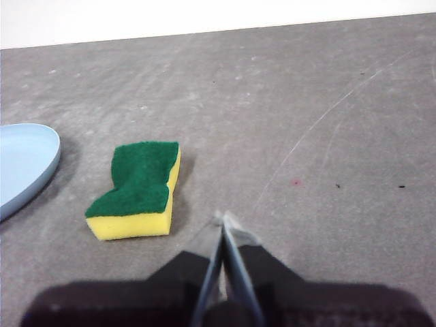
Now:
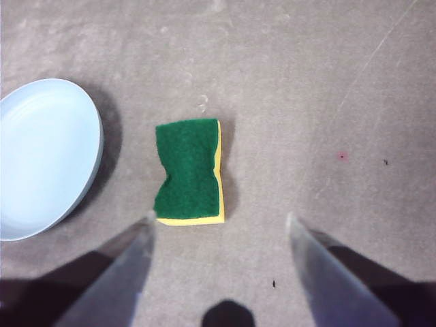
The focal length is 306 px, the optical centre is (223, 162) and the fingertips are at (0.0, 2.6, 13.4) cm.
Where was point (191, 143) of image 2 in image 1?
[149, 156]
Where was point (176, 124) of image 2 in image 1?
[137, 144]
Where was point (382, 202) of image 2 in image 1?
[339, 216]
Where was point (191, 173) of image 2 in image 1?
[142, 177]
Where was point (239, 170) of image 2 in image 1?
[193, 194]
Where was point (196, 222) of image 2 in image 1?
[135, 227]
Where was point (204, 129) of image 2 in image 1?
[165, 147]
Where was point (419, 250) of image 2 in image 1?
[386, 256]
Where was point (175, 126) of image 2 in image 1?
[136, 145]
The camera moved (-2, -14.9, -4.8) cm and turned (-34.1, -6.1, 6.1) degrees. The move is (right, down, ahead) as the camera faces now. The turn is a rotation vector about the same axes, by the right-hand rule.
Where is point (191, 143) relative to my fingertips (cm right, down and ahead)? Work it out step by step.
Same point in image 1: (149, 156)
Lens distortion: small
Without the rotation = (149, 156) rotated by (34.1, 6.1, -6.1) degrees = (160, -42)
Shift in y = -42 - 143 = -185 px
Pixels from centre = -42 - 162 = -204 px
Depth = (focal length * move down - pixels from centre * move ahead) / shift = (306 * (-14.9) - (-204) * (-4.8)) / (-185) = (-4559.4 - 979.2) / (-185) = -5538.6 / (-185) = 29.9 cm
Right of the camera = (x - centre x) * depth / focal length = (191 - 223) * 29.9 / 306 = -3.1 cm
Down from the camera = (y - centre y) * depth / focal length = (143 - 162) * 29.9 / 306 = -1.9 cm
From the fingertips = (right, down, depth) - fingertips = (-3.1, -1.9, 29.9) - (0.0, 2.6, 13.4) = (-3.1, -4.5, 16.5) cm
Would closing now pinch that exact spot? no
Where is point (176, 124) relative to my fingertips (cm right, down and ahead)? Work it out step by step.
Same point in image 1: (137, 144)
Lens distortion: small
Without the rotation = (137, 144) rotated by (34.1, 6.1, -6.1) degrees = (143, -57)
Shift in y = -57 - 124 = -181 px
Pixels from centre = -57 - 162 = -219 px
Depth = (focal length * move down - pixels from centre * move ahead) / shift = (306 * (-14.9) - (-219) * (-4.8)) / (-181) = (-4559.4 - 1051.2) / (-181) = -5610.6 / (-181) = 31.0 cm
Right of the camera = (x - centre x) * depth / focal length = (176 - 223) * 31.0 / 306 = -4.8 cm
Down from the camera = (y - centre y) * depth / focal length = (124 - 162) * 31.0 / 306 = -3.8 cm
From the fingertips = (right, down, depth) - fingertips = (-4.8, -3.8, 31.0) - (0.0, 2.6, 13.4) = (-4.8, -6.4, 17.6) cm
Would closing now pinch that exact spot? no
